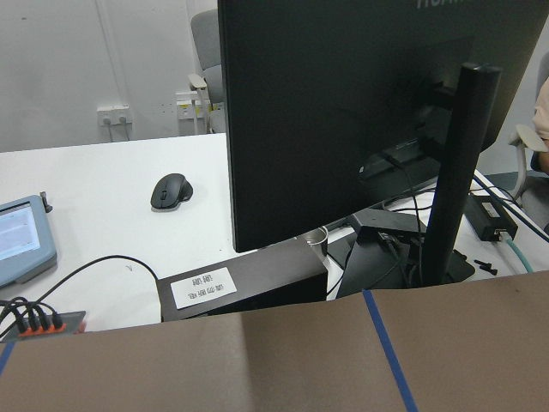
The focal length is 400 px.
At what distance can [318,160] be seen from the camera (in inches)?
17.96

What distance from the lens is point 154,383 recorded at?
15.22 inches

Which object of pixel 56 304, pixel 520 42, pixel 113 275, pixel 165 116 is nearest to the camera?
pixel 520 42

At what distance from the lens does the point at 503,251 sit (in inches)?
26.45

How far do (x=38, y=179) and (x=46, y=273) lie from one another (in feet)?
1.090

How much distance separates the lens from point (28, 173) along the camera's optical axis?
91.7 cm

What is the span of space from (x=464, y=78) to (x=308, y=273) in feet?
1.004

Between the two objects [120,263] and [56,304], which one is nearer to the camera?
[56,304]

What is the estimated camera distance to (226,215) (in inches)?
30.46

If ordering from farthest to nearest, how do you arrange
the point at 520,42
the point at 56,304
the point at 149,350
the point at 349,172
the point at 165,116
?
the point at 165,116
the point at 56,304
the point at 520,42
the point at 349,172
the point at 149,350

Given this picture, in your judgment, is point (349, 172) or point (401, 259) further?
point (401, 259)

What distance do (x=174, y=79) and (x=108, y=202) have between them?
1519 mm

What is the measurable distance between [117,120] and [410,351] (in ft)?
7.042

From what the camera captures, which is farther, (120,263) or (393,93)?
(120,263)

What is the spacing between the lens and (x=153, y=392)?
37.9 cm

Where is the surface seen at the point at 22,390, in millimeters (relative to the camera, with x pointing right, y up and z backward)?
(-246, -181, -384)

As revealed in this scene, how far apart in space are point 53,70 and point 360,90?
82.83 inches

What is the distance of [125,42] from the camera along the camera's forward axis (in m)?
2.015

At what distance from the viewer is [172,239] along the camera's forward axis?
0.719 m

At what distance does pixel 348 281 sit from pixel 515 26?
0.411m

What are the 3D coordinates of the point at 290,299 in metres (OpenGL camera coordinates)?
(0.021, -0.131, -0.551)

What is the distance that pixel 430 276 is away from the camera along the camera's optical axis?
1.850 ft

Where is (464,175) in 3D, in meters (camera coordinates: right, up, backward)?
(0.227, 0.035, -0.477)
